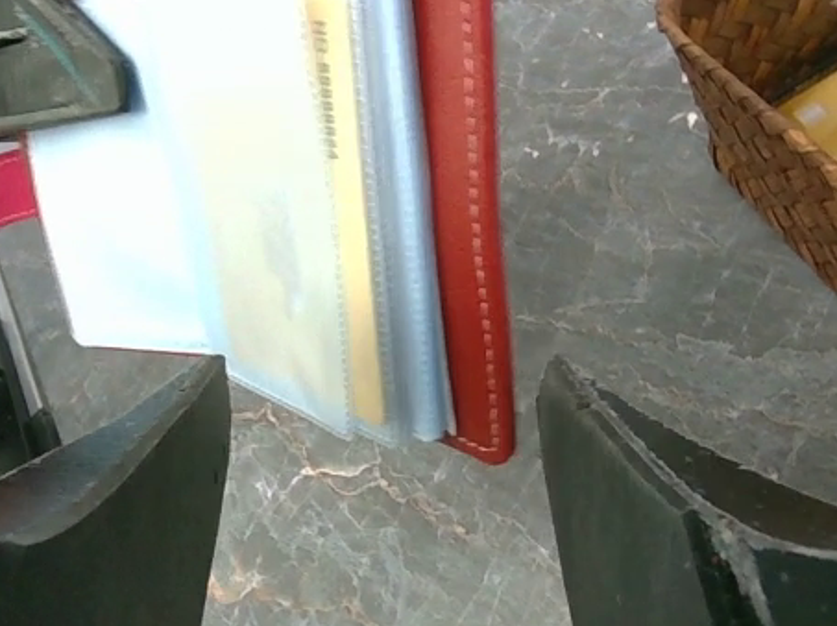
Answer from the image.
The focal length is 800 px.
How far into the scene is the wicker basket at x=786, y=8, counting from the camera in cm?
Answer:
28.2 centimeters
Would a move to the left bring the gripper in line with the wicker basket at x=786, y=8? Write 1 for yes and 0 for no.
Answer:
0
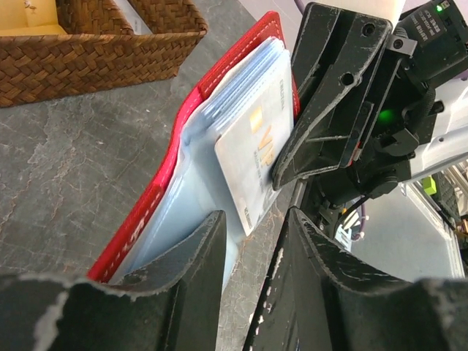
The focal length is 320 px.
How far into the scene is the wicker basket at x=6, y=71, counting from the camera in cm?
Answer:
21.6 centimeters
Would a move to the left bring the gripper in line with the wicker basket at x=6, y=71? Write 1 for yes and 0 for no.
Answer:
1
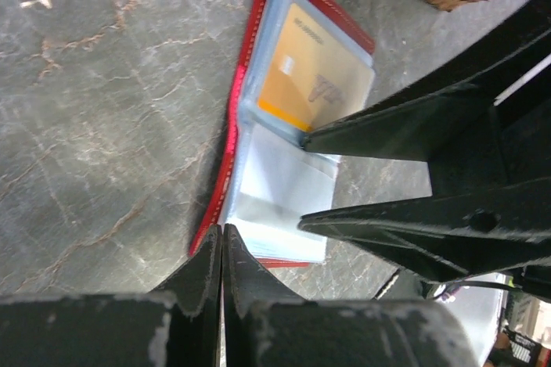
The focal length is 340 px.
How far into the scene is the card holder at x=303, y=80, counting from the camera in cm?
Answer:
18.0 centimeters
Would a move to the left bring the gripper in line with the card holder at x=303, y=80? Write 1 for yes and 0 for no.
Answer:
0
